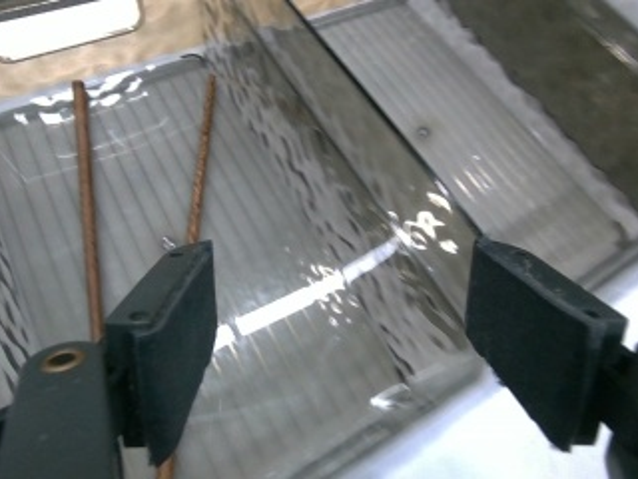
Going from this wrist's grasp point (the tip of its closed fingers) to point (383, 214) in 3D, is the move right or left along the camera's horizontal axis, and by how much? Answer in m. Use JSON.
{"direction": "right", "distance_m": 0.019}

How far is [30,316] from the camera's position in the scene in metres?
0.207

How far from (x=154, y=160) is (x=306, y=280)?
11.7 cm

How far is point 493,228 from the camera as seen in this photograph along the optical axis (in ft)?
0.879

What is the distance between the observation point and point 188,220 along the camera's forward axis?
0.795 ft

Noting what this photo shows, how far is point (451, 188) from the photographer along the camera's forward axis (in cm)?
27.7

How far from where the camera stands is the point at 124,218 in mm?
238

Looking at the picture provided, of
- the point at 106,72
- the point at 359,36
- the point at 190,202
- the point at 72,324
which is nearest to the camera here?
the point at 72,324

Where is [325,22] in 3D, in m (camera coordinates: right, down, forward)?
(0.005, -0.167, 0.334)

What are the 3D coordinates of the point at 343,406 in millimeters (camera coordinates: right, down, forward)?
(12, 81, 210)

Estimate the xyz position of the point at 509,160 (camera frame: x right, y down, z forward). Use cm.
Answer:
(12.9, -5.3, 29.5)

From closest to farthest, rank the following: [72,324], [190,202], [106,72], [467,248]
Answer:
[467,248] < [72,324] < [190,202] < [106,72]

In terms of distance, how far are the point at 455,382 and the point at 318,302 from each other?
95 millimetres

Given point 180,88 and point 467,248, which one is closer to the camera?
point 467,248

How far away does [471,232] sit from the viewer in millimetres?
177

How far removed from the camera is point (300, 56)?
22.3 cm

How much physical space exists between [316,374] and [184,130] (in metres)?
0.169

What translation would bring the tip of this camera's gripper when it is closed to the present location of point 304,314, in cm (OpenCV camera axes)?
(-1.5, 3.2, 11.3)

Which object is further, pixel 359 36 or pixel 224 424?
pixel 359 36

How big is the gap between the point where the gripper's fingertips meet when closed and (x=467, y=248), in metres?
0.090

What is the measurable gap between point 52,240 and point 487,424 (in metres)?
0.245

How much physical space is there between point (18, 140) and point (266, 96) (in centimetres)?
15.2

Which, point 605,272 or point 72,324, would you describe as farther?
point 605,272

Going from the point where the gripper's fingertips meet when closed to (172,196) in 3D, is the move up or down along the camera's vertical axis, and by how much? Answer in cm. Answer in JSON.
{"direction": "up", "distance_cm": 3.2}

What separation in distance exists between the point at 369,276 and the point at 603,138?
0.192 meters

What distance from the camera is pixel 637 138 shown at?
263mm

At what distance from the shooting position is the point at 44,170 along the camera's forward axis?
24.5cm
